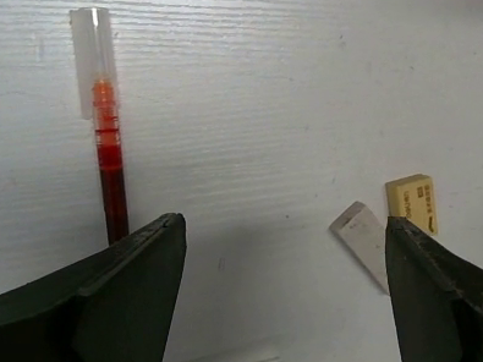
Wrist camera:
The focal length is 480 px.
the white eraser at [356, 228] depth along approach from the jaw tips	51 mm
left/right shift for the white eraser at [356, 228]	Right: 33 mm
